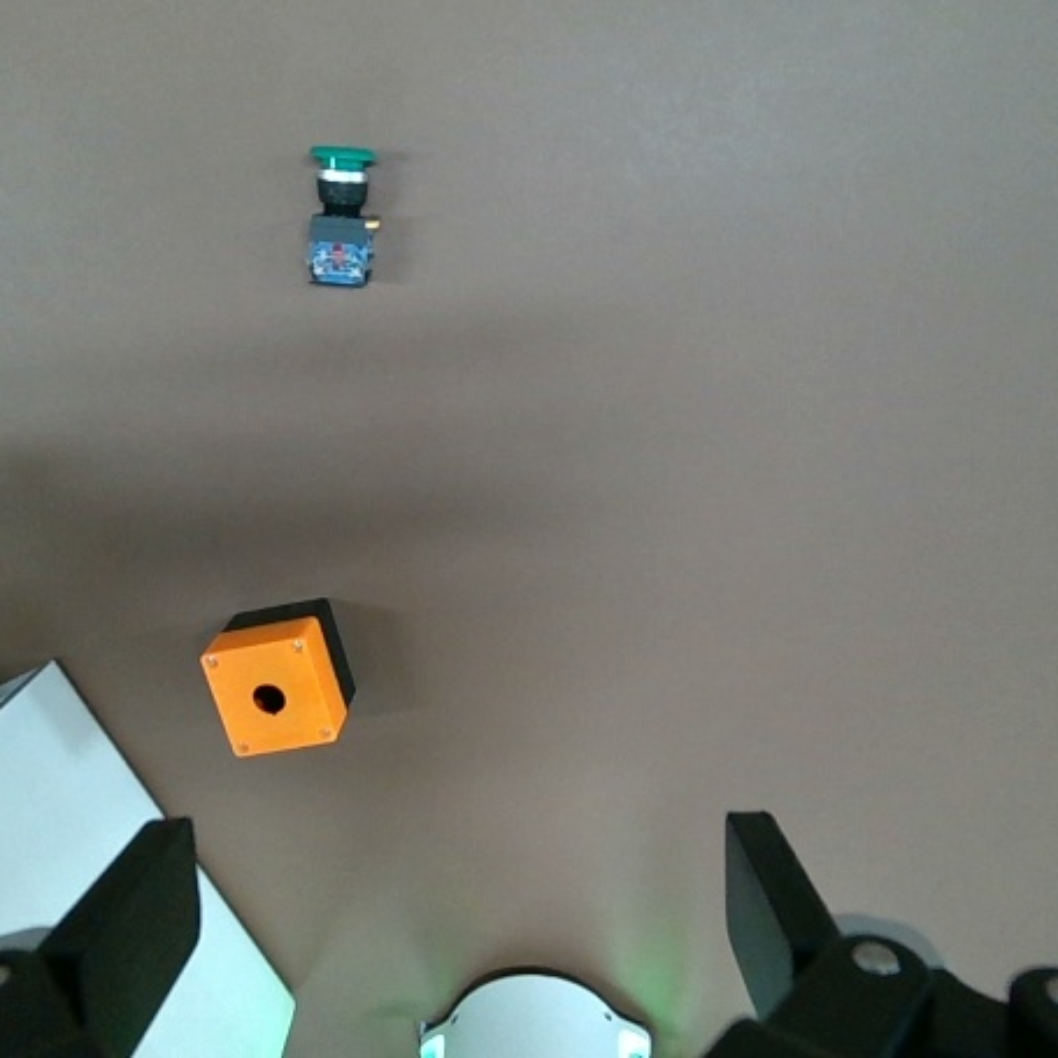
- How wide is the orange box at (275, 668) from the gripper's point of view?
- Roughly 9 centimeters.
